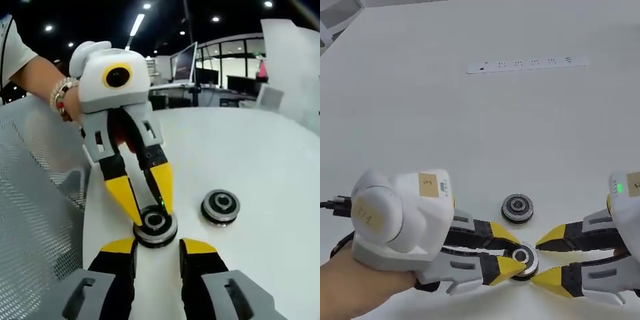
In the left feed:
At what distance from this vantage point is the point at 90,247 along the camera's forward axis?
0.365ft

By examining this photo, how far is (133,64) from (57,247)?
0.680ft

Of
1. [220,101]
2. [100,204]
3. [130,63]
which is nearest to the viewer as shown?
[130,63]

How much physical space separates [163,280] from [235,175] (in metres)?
0.18

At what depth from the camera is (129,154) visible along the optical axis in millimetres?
269

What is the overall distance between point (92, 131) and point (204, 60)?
15.792 ft

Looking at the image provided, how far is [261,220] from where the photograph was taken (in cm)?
12.4

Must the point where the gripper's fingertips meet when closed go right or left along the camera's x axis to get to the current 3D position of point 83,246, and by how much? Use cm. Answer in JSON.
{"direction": "left", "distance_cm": 8.3}

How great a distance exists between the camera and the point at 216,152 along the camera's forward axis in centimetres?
26.0

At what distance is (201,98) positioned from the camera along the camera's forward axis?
2.05 metres

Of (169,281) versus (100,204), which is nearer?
(169,281)

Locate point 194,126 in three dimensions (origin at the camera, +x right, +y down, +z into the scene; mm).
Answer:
(101, -99, 394)

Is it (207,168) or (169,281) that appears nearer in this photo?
(169,281)

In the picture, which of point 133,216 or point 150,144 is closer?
point 133,216

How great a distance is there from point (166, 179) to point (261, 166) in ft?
0.65

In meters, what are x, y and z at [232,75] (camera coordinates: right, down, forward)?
(1.720, -2.035, 2.587)

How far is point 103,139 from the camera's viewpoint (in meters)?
0.13

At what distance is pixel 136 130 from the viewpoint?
0.477ft

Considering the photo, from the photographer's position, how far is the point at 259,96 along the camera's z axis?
1160 millimetres

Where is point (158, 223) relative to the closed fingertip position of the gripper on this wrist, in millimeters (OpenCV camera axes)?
(-4, -13, -3)

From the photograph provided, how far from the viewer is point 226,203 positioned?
0.13 metres

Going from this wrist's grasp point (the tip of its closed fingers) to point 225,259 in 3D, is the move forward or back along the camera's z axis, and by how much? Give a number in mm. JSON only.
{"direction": "back", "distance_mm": 25}

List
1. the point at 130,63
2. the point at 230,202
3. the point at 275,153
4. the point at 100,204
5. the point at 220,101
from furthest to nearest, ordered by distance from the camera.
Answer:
1. the point at 220,101
2. the point at 275,153
3. the point at 100,204
4. the point at 230,202
5. the point at 130,63

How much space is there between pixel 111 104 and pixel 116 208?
121mm

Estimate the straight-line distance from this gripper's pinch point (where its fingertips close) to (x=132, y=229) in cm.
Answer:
3.4

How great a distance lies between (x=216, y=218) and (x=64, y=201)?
0.668 feet

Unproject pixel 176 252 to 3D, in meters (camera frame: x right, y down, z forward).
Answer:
(0.015, 0.085, 0.109)
